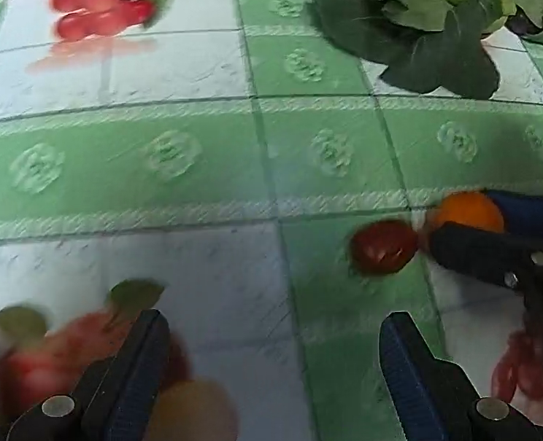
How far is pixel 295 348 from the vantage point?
0.518 ft

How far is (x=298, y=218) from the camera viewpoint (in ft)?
0.586

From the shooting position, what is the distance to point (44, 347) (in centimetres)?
14.4

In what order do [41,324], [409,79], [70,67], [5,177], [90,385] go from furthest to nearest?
[409,79] > [70,67] > [5,177] > [41,324] > [90,385]

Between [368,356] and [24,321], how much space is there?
12.9cm

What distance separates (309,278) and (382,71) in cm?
12.0

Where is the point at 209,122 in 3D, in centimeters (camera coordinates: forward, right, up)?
(19.1, -2.7, 4.2)

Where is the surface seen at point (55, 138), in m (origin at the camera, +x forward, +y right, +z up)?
(0.177, -0.094, 0.035)

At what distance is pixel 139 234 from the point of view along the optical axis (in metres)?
0.166

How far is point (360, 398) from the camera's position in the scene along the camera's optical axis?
0.503 feet

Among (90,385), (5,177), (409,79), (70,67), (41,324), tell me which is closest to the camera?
(90,385)

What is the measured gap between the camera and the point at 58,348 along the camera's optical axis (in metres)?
0.144

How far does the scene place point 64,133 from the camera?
17.9 cm

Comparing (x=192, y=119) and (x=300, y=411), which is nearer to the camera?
(x=300, y=411)

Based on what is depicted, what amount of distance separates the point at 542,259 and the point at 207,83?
0.158 metres

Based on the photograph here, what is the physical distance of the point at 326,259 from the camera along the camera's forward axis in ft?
0.569

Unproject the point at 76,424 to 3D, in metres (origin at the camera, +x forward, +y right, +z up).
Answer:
(0.073, -0.037, -0.039)

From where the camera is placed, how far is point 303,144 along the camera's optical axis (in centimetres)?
19.3

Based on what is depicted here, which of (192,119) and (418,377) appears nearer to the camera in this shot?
(418,377)

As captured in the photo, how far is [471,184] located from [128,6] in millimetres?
200

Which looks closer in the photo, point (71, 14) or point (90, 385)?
point (90, 385)

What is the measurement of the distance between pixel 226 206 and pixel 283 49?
3.66 inches

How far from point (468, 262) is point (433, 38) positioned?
0.421ft
